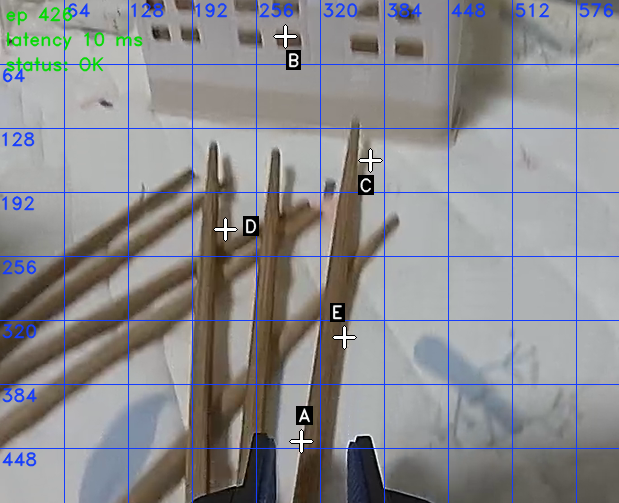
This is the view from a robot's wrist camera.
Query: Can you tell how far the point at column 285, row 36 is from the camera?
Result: Maybe 0.273 m.
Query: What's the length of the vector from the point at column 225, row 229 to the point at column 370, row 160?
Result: I'd say 0.087 m.
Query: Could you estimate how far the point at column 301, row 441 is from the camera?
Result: 0.157 m, roughly.
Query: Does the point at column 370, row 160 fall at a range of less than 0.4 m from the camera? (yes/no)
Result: Yes
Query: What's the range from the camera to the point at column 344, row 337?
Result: Roughly 0.189 m.
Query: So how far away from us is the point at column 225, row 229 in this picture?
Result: Roughly 0.238 m from the viewpoint.
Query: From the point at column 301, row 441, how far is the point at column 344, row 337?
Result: It's about 0.044 m.
